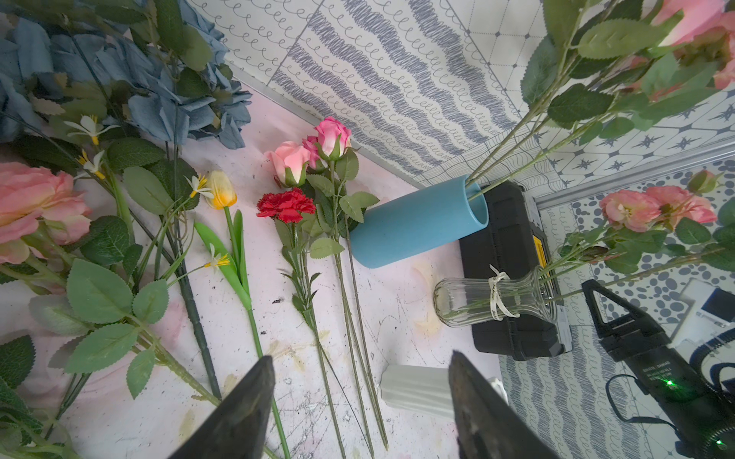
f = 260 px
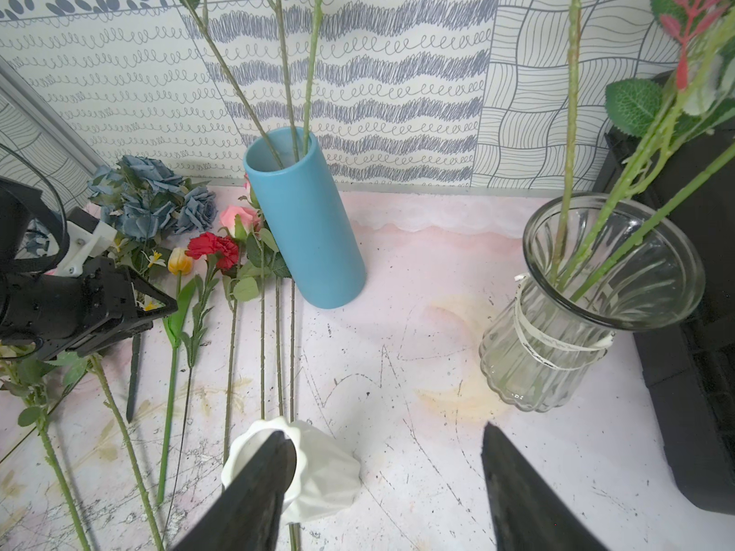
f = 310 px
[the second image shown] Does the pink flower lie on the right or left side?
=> left
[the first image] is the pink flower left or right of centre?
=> right
